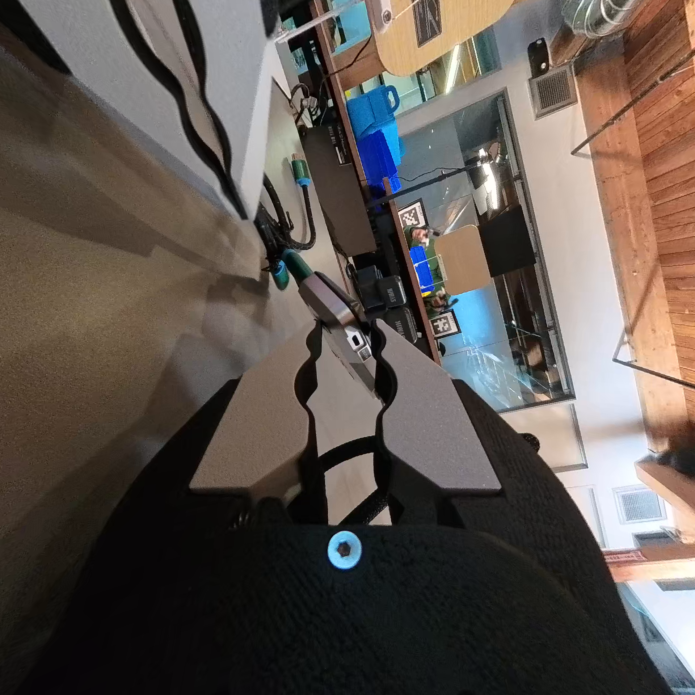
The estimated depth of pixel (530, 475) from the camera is 6.6 cm.
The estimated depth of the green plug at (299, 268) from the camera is 16.2 cm.
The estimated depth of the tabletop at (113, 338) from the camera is 9.8 cm.
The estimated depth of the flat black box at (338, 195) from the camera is 57.6 cm.
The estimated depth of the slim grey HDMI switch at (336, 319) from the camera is 13.4 cm.
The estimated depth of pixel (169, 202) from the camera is 14.2 cm.
